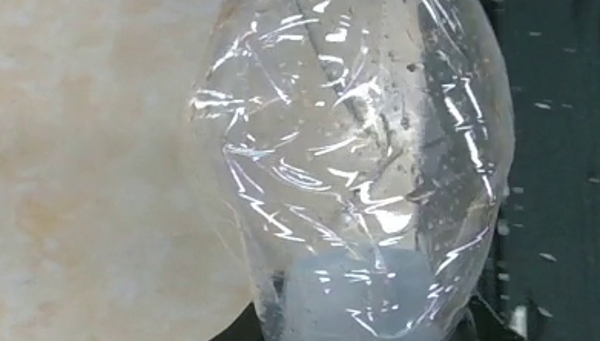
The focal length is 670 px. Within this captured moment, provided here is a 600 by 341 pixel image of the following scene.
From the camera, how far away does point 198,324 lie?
304 millimetres

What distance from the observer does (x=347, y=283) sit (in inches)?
3.45

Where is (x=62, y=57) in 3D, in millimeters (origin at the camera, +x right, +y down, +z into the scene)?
(-114, -54, 337)

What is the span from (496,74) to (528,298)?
0.764ft

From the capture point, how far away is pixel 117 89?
1.093 ft

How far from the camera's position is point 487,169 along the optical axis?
9.3cm

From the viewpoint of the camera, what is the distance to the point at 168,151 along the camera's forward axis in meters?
0.326

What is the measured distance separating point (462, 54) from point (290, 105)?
26mm

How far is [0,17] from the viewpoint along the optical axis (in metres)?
0.342

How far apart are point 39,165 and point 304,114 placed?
26.2cm

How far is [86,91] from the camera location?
33.3cm

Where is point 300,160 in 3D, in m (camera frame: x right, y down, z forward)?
(0.000, -0.001, 0.090)

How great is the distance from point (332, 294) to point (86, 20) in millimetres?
291

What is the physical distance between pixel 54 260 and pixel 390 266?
25.7 cm

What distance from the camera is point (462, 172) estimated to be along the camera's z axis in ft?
0.300

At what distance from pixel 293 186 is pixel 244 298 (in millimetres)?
227

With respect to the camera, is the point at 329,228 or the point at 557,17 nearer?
the point at 329,228

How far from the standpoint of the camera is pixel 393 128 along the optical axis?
9.0 centimetres

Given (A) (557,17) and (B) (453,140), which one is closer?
(B) (453,140)

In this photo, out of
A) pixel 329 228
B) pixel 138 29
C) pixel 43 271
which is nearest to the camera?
pixel 329 228

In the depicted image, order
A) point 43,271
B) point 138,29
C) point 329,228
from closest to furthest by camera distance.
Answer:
1. point 329,228
2. point 43,271
3. point 138,29

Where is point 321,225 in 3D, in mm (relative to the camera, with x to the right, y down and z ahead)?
(3, 7, 88)

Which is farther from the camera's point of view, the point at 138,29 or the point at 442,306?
the point at 138,29
